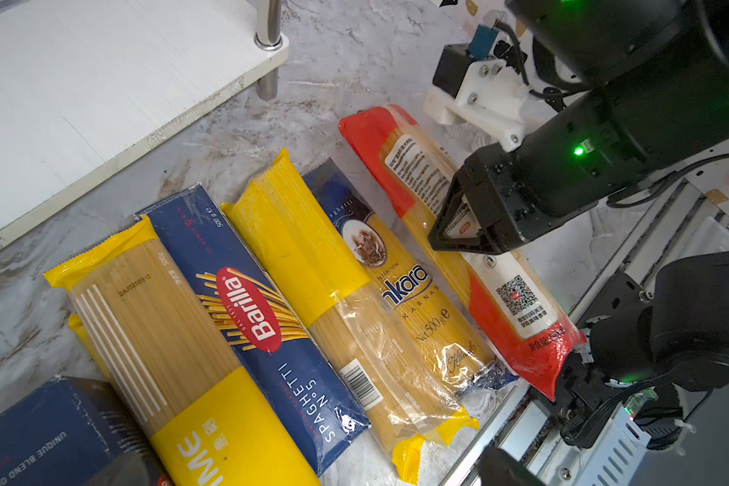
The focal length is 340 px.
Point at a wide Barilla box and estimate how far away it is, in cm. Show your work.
Pixel: (318, 410)
Edge pixels: (170, 196), (344, 449)
Apparent size = sqrt((344 - 170)**2 + (449 - 196)**2) = 307 px
Real size ~ 26.2 cm
Depth = focal length * real size / apparent size = 340 * 26.2 / 307 = 29.0 cm
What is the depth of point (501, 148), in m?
0.23
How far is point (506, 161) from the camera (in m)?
0.23
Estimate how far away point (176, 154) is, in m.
0.38
